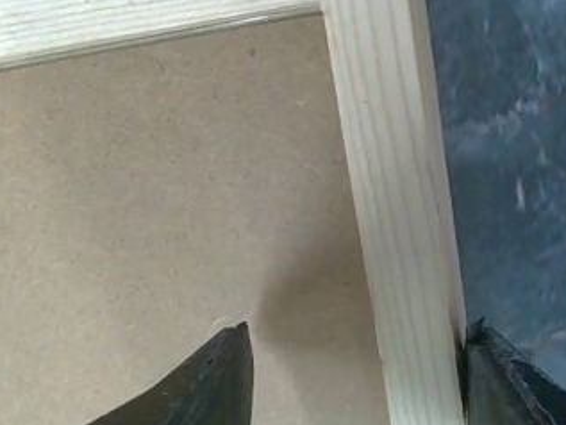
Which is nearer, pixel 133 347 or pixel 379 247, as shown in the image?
pixel 379 247

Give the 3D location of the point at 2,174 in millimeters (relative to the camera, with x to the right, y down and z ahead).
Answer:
(-59, -8, 172)

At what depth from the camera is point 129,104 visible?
16.1 centimetres

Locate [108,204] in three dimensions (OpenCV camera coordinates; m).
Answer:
(-0.036, -0.001, 0.167)

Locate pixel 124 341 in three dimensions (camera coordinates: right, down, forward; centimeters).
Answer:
(-3.5, 2.9, 17.4)

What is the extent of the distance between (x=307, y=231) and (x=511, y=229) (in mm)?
41

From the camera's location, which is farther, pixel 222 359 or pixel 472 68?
pixel 472 68

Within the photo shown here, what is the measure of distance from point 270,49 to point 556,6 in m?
0.054

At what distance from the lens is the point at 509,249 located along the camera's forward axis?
0.151 meters

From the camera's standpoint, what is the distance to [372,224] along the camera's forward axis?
5.87 inches

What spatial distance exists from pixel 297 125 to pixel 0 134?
6.5 centimetres

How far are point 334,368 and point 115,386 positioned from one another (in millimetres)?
51

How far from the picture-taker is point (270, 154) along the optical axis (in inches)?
6.12

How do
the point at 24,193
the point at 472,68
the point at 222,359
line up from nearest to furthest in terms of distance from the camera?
the point at 222,359 → the point at 472,68 → the point at 24,193

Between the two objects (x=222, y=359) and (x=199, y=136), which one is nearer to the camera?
(x=222, y=359)

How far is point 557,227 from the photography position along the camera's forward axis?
5.80 inches

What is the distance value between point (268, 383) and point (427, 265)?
0.046 metres

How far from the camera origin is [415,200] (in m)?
0.145

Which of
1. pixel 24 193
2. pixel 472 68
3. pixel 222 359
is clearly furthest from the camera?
pixel 24 193

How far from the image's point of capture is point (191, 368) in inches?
4.64

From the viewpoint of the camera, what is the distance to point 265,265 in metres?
0.161

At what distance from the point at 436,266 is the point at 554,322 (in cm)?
2.9

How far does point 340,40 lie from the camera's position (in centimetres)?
14.4
